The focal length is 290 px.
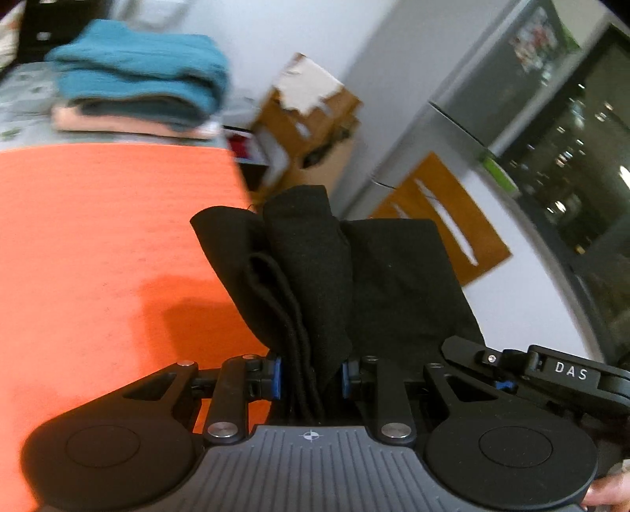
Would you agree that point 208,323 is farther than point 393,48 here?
No

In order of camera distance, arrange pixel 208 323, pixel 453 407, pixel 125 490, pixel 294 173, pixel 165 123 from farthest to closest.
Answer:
pixel 294 173 → pixel 165 123 → pixel 208 323 → pixel 453 407 → pixel 125 490

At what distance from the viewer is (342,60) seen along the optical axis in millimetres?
1095

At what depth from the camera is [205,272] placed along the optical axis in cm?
34.5

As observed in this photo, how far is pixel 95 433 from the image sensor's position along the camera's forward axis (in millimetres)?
48

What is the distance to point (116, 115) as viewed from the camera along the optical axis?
0.36m

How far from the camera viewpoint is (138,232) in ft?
1.07

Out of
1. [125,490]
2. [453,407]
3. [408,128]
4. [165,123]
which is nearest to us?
[125,490]

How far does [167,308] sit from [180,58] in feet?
1.31

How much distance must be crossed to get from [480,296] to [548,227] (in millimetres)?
524

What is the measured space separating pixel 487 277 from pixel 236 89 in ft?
4.85

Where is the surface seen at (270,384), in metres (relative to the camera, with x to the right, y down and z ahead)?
(-0.014, 0.039, 0.100)

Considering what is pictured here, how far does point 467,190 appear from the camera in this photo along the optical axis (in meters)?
1.35

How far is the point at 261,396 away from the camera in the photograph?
10.0 centimetres

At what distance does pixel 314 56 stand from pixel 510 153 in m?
1.12

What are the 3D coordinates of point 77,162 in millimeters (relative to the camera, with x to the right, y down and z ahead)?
(-363, -174, 328)

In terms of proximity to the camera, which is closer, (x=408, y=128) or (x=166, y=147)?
(x=166, y=147)

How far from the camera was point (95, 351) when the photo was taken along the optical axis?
0.23 meters

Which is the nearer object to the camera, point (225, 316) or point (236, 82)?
point (225, 316)

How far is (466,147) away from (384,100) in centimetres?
43.5

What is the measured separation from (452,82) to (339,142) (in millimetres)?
487

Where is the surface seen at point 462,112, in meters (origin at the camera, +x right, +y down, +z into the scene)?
(0.592, -0.629, 0.911)

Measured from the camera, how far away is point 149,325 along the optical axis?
0.896ft
